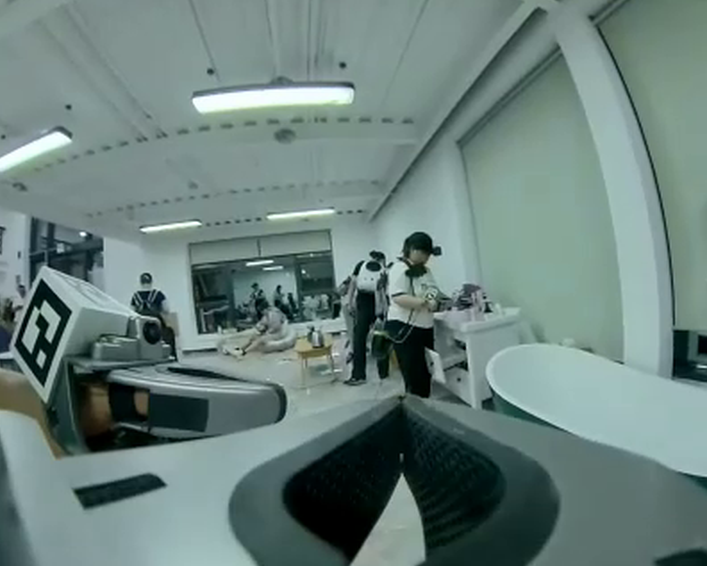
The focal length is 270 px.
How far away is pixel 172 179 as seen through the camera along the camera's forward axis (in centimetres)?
336.5

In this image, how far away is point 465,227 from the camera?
249.3 cm

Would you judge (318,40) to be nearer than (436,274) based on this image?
Yes

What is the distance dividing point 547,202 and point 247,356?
5.42 m

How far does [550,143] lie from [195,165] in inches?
150.65

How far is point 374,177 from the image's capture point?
4.34 metres

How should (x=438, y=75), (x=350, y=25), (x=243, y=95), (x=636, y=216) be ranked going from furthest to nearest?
(x=438, y=75), (x=243, y=95), (x=350, y=25), (x=636, y=216)

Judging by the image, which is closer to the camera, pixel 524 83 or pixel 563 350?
pixel 563 350

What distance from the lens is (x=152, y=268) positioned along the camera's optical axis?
450.5cm

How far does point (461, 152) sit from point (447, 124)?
13.45 inches

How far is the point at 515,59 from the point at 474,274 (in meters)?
1.91

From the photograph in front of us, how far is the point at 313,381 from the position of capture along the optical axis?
11.115ft

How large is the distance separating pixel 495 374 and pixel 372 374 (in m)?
2.31

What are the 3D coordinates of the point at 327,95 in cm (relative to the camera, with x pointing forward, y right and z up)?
(172.6, -23.3, 135.1)

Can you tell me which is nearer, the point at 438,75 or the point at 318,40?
the point at 318,40

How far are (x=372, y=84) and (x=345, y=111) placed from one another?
45.7cm

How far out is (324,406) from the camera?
262.4cm

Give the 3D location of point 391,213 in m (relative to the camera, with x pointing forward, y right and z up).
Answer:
(4.531, 0.644, 1.206)

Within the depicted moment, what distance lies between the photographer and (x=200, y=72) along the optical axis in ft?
5.41

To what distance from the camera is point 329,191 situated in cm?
444.4

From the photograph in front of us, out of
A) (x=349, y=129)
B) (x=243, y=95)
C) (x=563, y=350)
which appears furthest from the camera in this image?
(x=349, y=129)

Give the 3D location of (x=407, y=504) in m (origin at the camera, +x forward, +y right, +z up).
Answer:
(1.170, 0.234, -1.153)

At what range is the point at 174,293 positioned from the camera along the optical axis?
4581mm
